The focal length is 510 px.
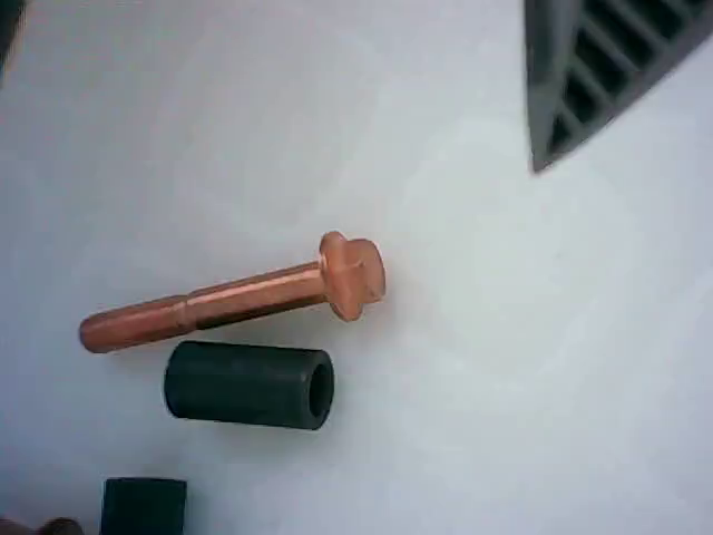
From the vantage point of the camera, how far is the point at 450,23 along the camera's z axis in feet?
0.780

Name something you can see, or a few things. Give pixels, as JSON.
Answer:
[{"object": "sleeve", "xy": [251, 385]}, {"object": "bolt", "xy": [235, 294]}]
